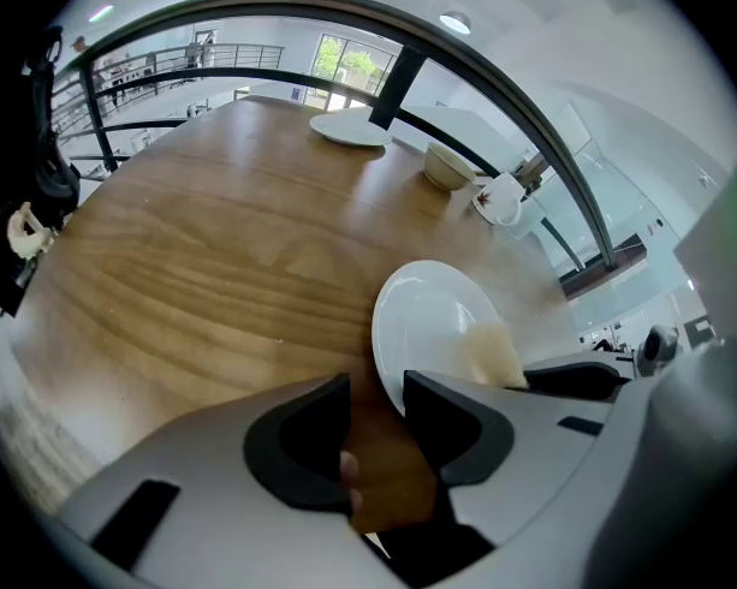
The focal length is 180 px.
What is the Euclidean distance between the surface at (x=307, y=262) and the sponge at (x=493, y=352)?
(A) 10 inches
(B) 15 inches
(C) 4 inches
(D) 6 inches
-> (D) 6 inches
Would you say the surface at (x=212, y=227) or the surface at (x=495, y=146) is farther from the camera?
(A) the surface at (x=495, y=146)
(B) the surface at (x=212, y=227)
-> (A) the surface at (x=495, y=146)
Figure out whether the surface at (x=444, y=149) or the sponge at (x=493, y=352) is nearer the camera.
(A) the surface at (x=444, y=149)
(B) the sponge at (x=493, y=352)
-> (B) the sponge at (x=493, y=352)
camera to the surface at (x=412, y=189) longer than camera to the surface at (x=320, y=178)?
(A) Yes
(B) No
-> (A) Yes
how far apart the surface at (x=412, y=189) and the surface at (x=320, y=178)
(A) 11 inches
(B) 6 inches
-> (B) 6 inches
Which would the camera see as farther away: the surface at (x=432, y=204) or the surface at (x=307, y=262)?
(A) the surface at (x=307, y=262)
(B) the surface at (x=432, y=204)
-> (B) the surface at (x=432, y=204)
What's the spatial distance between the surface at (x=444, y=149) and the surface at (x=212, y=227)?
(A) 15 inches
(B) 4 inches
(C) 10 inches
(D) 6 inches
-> (A) 15 inches
